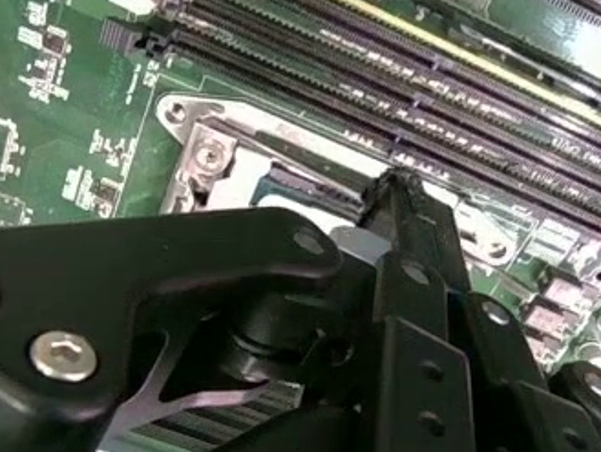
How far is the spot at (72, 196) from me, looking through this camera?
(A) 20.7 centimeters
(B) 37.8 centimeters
(A)
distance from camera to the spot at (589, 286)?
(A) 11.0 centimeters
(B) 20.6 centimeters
(B)
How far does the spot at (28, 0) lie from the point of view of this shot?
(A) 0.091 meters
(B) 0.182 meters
(B)
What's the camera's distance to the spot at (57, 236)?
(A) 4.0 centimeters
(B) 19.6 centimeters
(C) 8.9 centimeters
(C)
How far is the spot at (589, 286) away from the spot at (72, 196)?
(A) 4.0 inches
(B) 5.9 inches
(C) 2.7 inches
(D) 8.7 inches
(B)
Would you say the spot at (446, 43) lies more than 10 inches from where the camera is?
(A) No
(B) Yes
(A)
